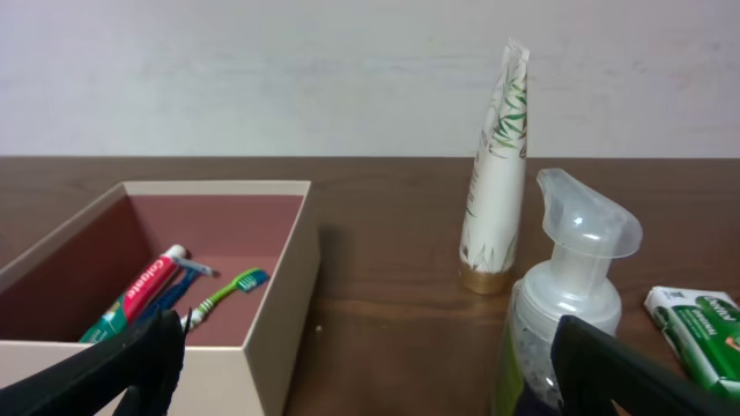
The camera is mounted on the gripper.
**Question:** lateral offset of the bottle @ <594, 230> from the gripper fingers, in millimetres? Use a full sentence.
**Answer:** Seen from the wrist camera, the bottle @ <594, 230> is offset from the fingertips by 87 millimetres right.

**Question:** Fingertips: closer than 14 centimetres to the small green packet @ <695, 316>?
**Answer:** nope

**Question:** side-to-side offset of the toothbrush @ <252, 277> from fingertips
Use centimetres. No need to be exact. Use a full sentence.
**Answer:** The sideways correction needed to align the end effector with the toothbrush @ <252, 277> is 11 centimetres left.

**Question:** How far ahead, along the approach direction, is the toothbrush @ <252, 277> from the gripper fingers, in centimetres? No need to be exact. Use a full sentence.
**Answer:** Counting only the direction the gripper points, the toothbrush @ <252, 277> is ahead of the jaw tips by 23 centimetres.

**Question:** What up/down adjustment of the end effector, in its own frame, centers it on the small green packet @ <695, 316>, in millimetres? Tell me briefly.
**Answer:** The gripper should go 115 millimetres down.

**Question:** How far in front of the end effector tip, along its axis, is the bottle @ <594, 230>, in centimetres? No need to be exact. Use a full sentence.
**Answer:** The forward offset of the bottle @ <594, 230> from the gripper's fingertips along the gripper's pointing direction is 5 centimetres.

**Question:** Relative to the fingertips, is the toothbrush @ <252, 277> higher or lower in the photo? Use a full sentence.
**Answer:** In the photo, the toothbrush @ <252, 277> appears higher than the fingertips.

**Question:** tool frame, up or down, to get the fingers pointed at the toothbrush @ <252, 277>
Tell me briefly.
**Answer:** The gripper should go down.

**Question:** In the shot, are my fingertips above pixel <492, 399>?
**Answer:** Yep.

